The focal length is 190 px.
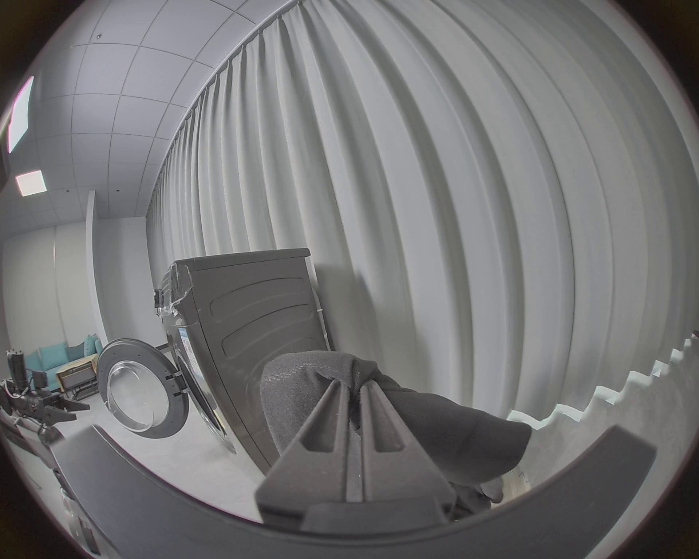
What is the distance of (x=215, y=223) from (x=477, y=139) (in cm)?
145.2

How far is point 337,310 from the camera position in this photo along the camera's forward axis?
75.4 centimetres

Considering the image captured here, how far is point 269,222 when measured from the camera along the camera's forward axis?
3.083ft

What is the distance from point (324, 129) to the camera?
675 millimetres

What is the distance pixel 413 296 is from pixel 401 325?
11.3cm

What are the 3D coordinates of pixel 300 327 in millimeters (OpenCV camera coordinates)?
(-147, 144, 535)

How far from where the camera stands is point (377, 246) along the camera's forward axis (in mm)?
647

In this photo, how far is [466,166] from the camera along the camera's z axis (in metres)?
0.464

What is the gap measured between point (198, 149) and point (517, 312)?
7.560 feet

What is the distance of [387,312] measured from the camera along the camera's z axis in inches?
26.08

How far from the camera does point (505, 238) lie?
1.488ft

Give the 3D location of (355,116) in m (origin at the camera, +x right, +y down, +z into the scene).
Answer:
(0.020, -0.647, 0.612)

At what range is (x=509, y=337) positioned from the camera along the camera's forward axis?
0.474m

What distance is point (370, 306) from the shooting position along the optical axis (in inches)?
26.96

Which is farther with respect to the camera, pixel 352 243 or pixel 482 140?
pixel 352 243

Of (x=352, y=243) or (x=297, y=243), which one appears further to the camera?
(x=297, y=243)

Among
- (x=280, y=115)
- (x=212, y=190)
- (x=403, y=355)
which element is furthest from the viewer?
(x=212, y=190)

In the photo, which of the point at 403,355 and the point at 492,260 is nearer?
the point at 492,260

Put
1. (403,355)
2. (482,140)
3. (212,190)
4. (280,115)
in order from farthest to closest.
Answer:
1. (212,190)
2. (280,115)
3. (403,355)
4. (482,140)

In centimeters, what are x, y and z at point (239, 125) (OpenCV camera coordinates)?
(-68.5, -94.8, 86.3)

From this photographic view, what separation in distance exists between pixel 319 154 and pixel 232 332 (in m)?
0.760

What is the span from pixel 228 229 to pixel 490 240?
137.6cm

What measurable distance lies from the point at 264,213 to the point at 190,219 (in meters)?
1.010
